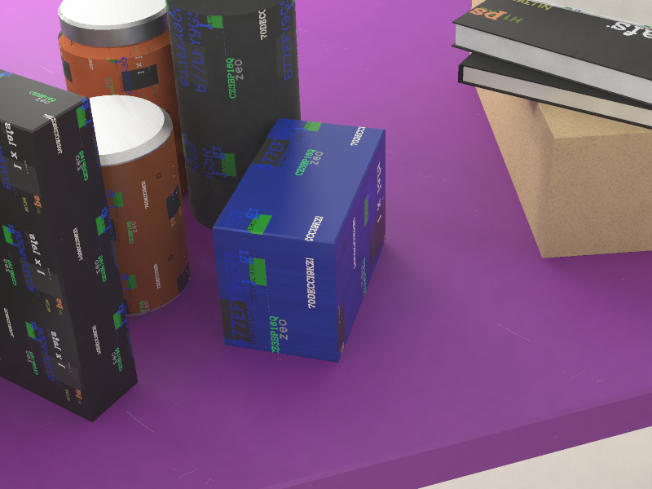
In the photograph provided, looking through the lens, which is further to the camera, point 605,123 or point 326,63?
point 326,63

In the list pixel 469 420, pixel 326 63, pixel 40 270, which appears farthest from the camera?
pixel 326 63

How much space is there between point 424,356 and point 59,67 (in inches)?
17.78

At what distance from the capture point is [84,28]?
2.221 feet

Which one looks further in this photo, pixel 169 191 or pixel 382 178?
pixel 382 178

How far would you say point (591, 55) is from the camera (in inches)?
25.95

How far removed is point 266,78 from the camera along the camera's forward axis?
2.188 feet

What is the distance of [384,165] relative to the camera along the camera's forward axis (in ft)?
2.224

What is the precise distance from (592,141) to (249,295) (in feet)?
0.703

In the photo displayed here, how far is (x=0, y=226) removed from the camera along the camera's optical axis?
542 millimetres

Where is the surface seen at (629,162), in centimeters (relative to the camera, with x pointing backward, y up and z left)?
(-65.8, 4.7, -17.5)

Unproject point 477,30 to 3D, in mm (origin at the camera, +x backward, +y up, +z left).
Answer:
(-696, 131, -93)

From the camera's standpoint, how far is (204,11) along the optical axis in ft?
2.093

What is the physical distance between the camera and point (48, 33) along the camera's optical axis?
0.977m

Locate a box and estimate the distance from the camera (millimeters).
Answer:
(301, 239), 580 millimeters

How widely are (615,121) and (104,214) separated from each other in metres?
0.299

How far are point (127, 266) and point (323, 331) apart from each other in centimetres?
11.7

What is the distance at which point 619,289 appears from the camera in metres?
0.668
